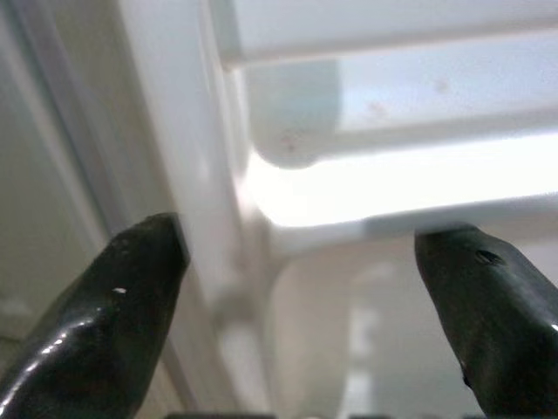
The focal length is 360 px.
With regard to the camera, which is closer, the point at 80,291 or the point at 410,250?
the point at 80,291

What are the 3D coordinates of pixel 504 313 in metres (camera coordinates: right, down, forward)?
(0.041, 0.019, 0.063)

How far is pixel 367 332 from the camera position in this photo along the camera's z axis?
0.130m

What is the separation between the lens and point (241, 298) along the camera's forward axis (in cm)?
9.6

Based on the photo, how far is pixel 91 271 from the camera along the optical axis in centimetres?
6.8

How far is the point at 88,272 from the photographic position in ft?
0.225

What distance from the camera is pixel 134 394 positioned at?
71 millimetres

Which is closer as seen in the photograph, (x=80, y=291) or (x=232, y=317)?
(x=80, y=291)

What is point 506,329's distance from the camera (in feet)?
0.205

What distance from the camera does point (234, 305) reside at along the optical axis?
0.095 m

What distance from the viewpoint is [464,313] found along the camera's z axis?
3.01 inches

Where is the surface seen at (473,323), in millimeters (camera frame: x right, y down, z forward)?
(40, 24, 73)

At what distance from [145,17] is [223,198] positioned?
0.043 m

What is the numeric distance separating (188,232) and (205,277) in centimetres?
1.2

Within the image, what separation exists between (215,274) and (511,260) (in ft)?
0.213

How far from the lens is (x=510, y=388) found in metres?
0.063

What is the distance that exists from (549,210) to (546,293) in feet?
0.146

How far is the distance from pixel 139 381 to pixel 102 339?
0.018m

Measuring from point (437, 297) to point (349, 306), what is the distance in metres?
0.036

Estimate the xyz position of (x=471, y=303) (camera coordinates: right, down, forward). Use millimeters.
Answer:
(40, 20, 74)

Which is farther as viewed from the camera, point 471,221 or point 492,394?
point 471,221
